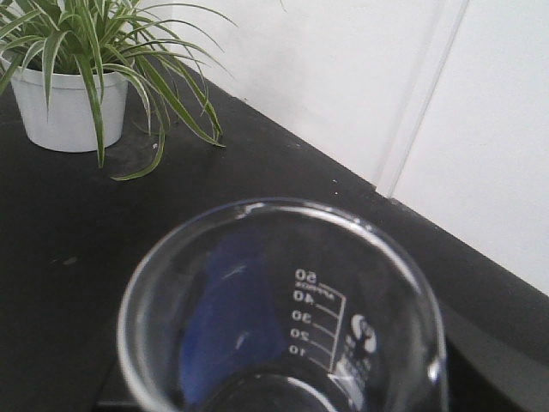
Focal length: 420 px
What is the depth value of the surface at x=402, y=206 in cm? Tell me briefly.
Estimated at 73.5 cm.
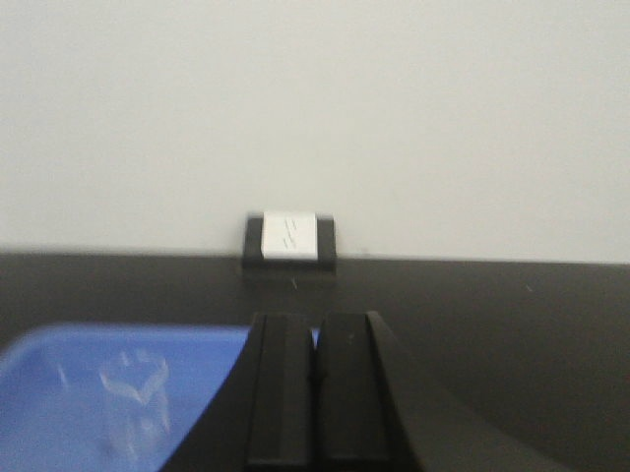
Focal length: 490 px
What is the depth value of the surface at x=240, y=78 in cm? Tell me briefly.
Estimated at 78.4 cm.
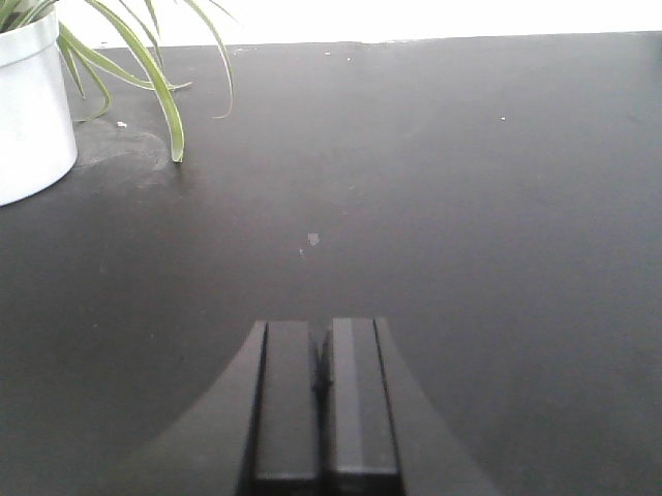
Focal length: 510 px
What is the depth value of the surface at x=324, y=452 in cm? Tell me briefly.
Estimated at 8.4 cm.
